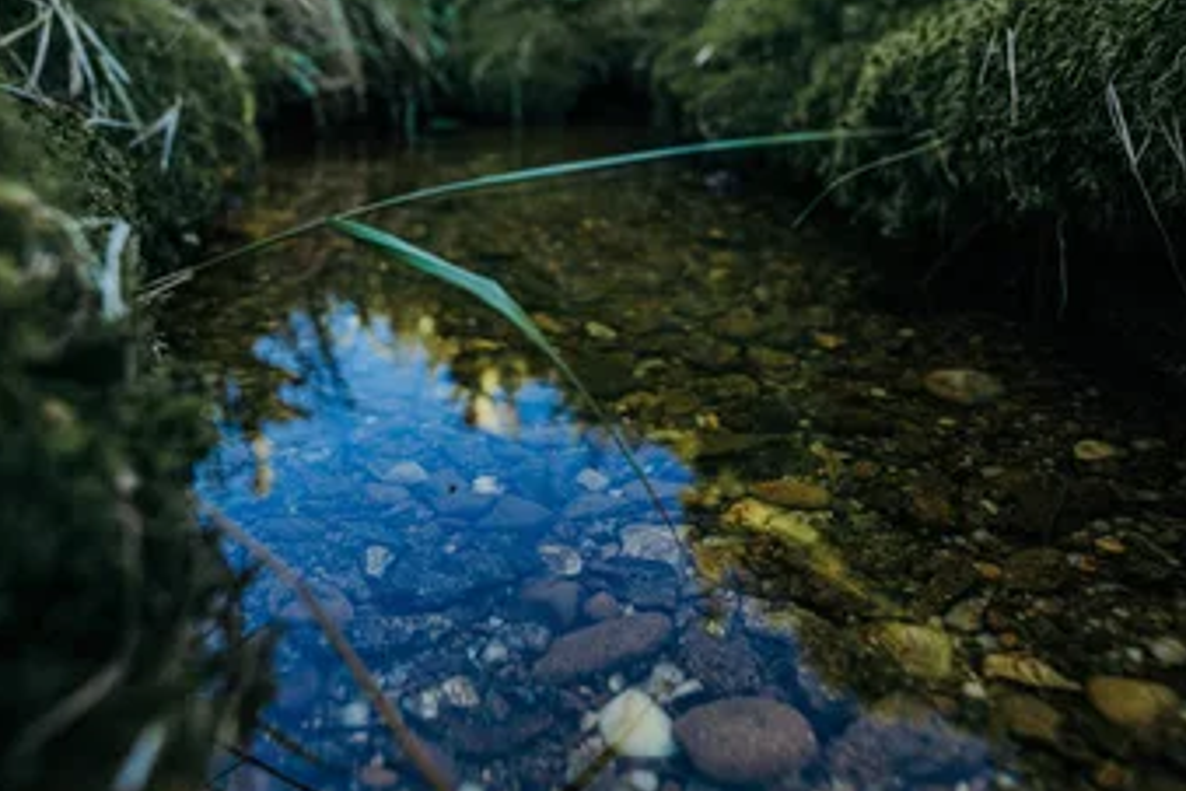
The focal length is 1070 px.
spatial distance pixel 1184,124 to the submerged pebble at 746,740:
15 in
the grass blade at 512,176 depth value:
18 in
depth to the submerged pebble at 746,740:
16 in
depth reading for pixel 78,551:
11 in
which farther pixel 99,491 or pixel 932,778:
Pixel 932,778
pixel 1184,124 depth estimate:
22 in
